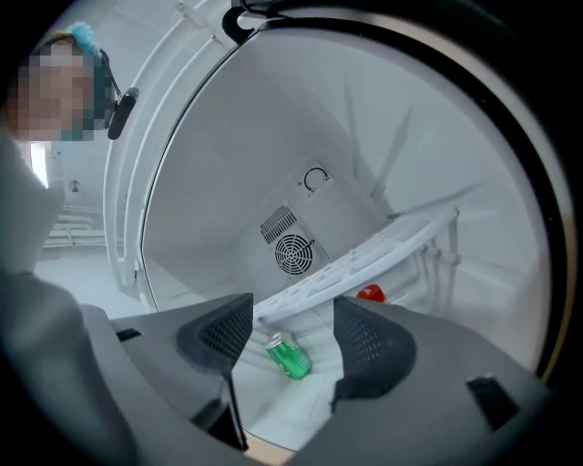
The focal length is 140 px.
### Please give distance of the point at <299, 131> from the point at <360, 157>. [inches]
4.2

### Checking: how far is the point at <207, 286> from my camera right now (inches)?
10.1

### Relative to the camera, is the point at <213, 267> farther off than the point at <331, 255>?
yes

